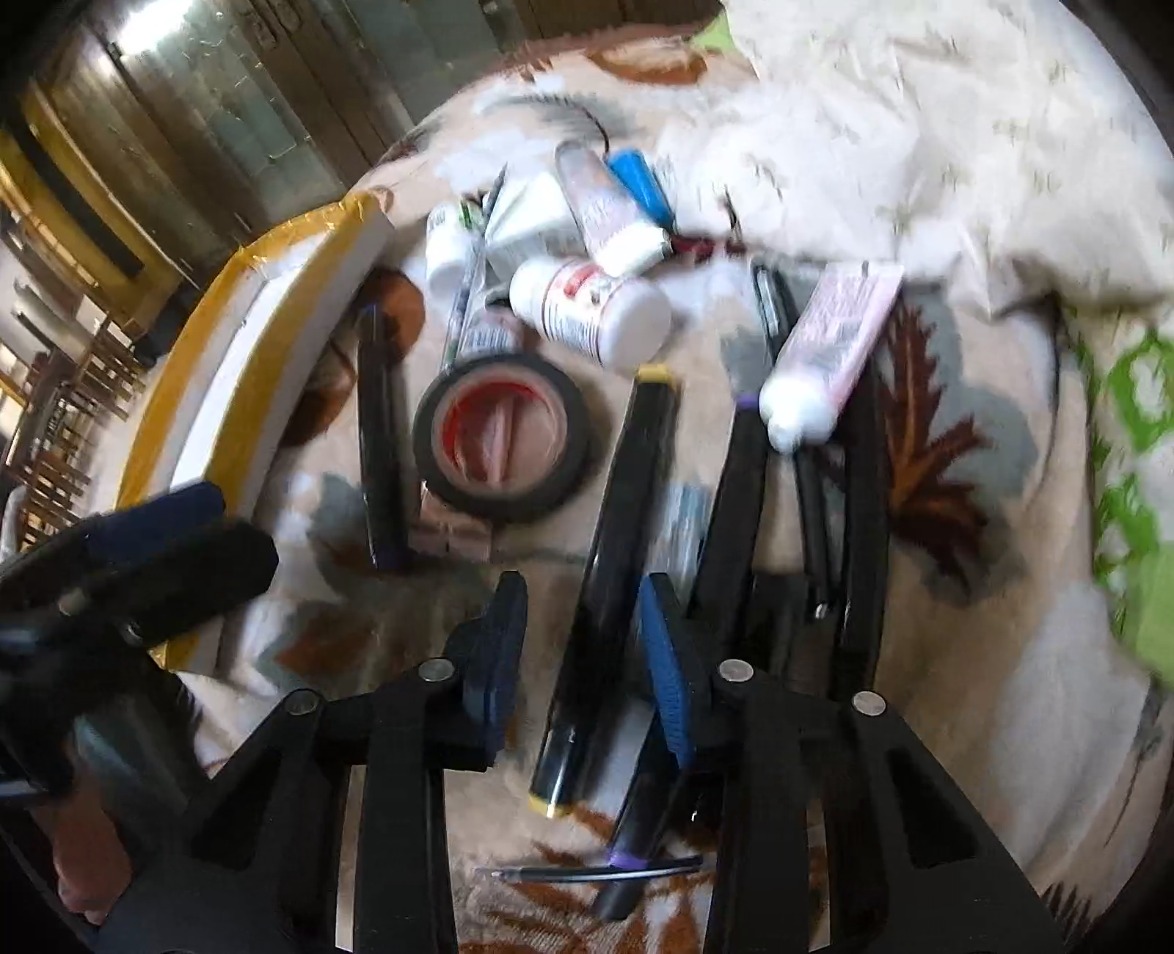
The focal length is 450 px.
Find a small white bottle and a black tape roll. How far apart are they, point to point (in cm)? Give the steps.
Small white bottle: at (617, 323), depth ≈ 14.1 cm
Black tape roll: at (527, 376), depth ≈ 15.2 cm
Difference in the image plane ≈ 3.4 cm
Depth difference = 15.2 - 14.1 = 1.1 cm
Total distance = √(difference in the image plane² + depth difference²) = √(3.4² + 1.1²) = 3.6 cm
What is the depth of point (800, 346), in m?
0.131
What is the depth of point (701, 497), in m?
0.138
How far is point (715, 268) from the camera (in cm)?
17.3
